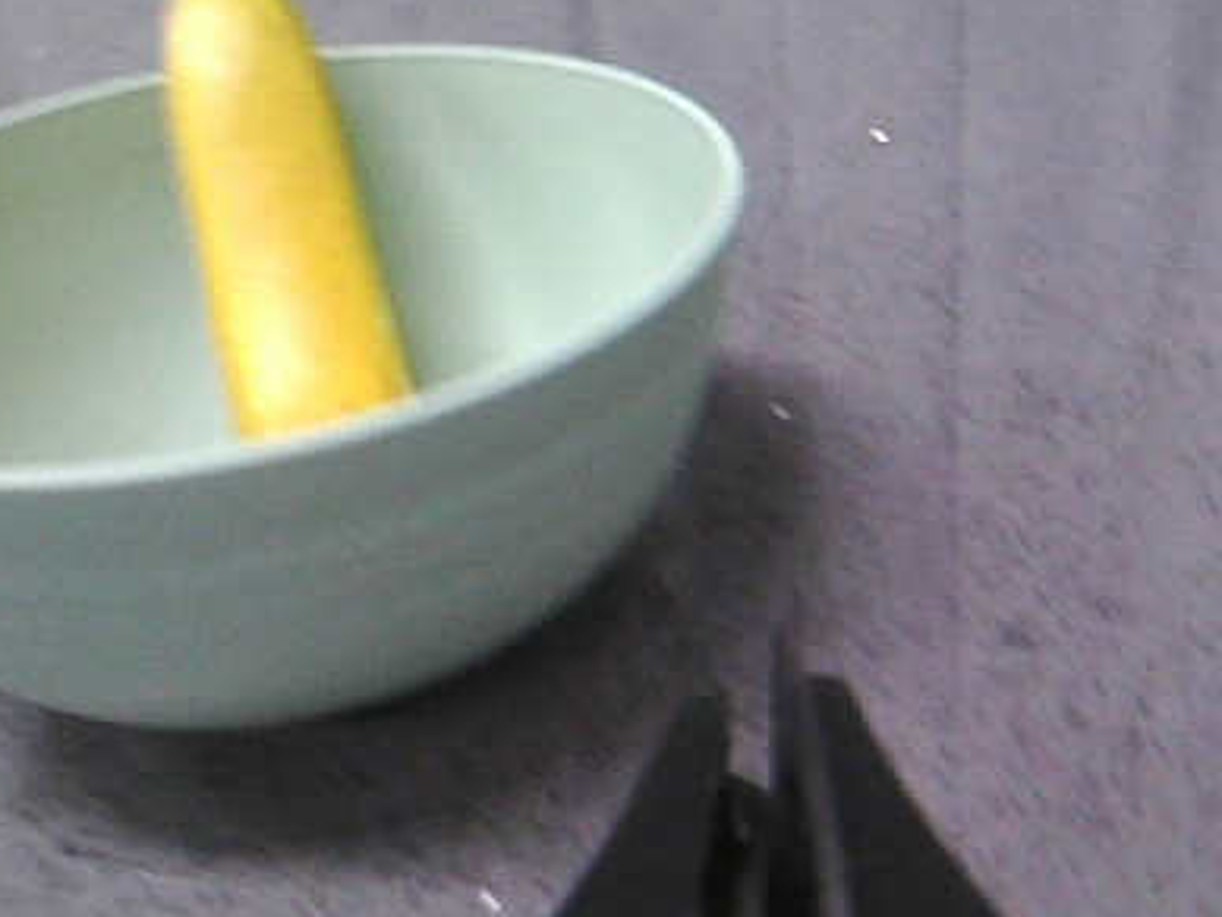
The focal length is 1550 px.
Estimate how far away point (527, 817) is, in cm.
29.3
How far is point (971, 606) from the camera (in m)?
0.338
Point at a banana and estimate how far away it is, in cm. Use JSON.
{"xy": [307, 332], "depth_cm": 34.2}
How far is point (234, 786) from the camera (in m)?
0.305
